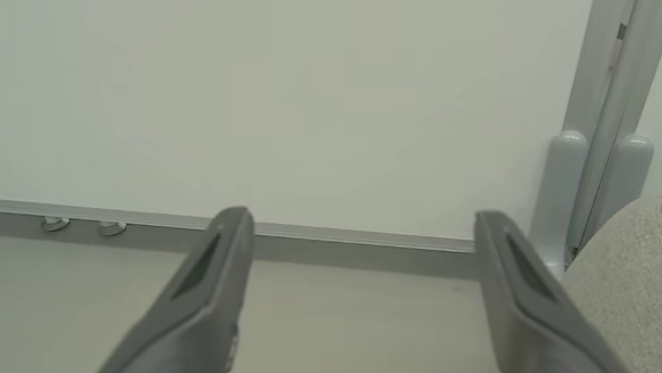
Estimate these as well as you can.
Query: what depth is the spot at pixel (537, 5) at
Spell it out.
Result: twenty inches
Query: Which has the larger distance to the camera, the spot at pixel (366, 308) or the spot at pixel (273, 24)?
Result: the spot at pixel (366, 308)
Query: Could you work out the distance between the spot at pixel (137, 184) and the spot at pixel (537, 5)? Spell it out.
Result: nineteen inches
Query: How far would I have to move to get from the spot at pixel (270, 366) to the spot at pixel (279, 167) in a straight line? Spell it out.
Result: nine inches
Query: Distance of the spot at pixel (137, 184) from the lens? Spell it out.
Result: twenty-seven inches
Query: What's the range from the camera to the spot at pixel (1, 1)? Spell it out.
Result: twenty-three inches
